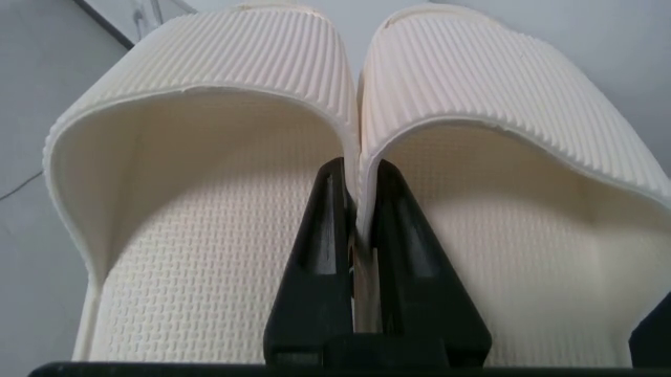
What distance separates point (56, 340) from the camera, in cm? Answer in JSON.
=> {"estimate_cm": 93.0}
Out of point (22, 353) and point (44, 248), which one is the farther away? Answer in JSON.
=> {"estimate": "point (44, 248)"}
Please determine how far apart point (645, 72) and point (255, 145) are. Give it in cm. Answer in JSON.
=> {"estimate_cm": 43.7}
Check whether the distance from the camera to point (643, 102) exceeds 20cm. Answer in JSON.
=> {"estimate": true}
